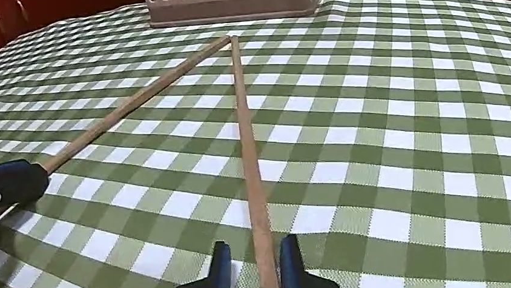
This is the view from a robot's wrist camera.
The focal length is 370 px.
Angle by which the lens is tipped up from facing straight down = 54 deg
